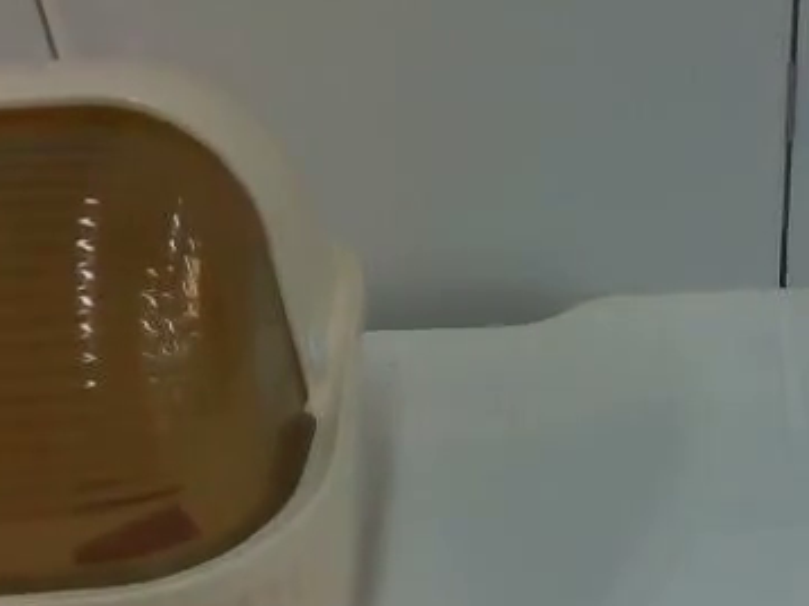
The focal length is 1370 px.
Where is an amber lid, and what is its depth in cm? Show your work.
Pixel: (82, 387)
Endpoints: (81, 107), (81, 586)
Apparent span = 586 − 107 = 479 px
Real span ≈ 16.4 cm
Depth = focal length × real span ÷ apparent span = 1370 × 16.4 ÷ 479 = 46.9 cm
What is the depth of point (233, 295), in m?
0.495
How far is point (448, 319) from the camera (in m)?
0.858
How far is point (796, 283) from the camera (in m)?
0.836
